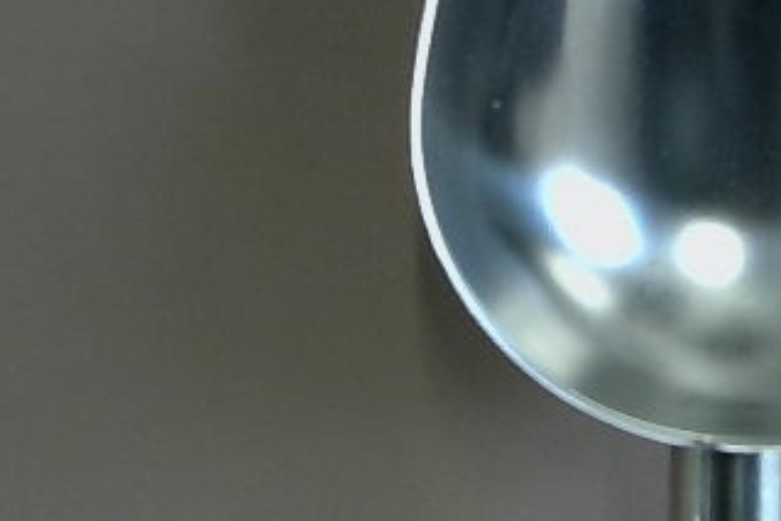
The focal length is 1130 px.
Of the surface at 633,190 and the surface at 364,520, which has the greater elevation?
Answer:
The surface at 633,190 is higher.
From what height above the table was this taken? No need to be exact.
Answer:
The camera is at 8 in.
